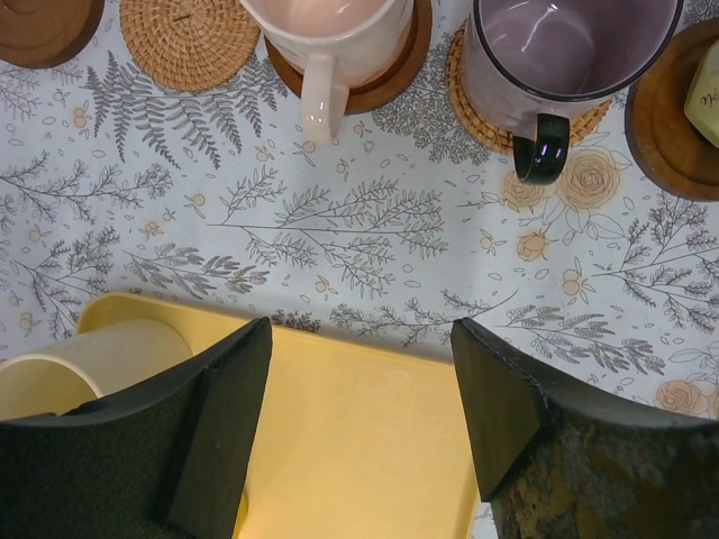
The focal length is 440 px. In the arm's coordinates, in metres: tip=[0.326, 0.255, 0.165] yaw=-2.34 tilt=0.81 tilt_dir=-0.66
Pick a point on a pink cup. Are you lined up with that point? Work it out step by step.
Pink cup: at (327, 21)
Going straight down, the gripper lands at: (390, 285)
Gap right in the picture ≈ -0.039 m
Gap up in the picture ≈ 0.170 m
Picture right, in the arm's axes = (cos(yaw), sin(yaw)) = (cos(-2.34), sin(-2.34)) = (-0.696, -0.718)
Picture up, in the arm's axes = (-sin(yaw), cos(yaw)) = (0.718, -0.696)
Move = gap right · picture right + gap up · picture up = -0.039 · (-0.696, -0.718) + 0.170 · (0.718, -0.696) = (0.149, -0.090) m
Target = tip + move = (0.326, 0.255) + (0.149, -0.090) = (0.475, 0.165) m
Distance to move = √(0.149² + (-0.090)²) = 0.174 m
Lined up (within 0.02 m)? 0.174 ≥ 0.02, so no
